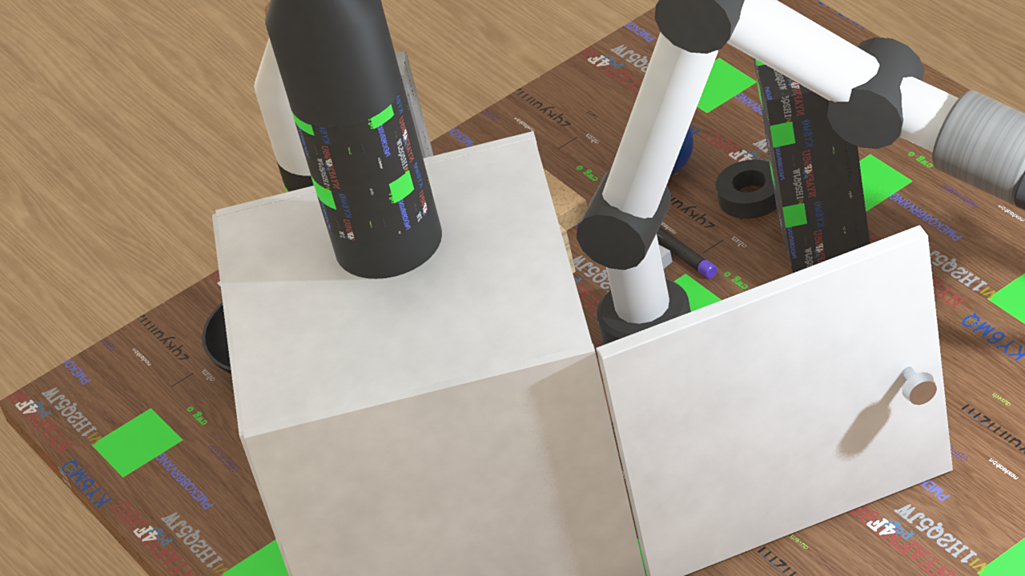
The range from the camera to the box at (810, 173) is 2.37 metres.
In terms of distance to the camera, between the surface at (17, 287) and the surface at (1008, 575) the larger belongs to the surface at (17, 287).
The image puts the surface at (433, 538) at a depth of 2.13 metres.
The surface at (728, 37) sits 2.10 metres from the camera.
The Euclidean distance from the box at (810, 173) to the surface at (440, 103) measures 1.52 metres.
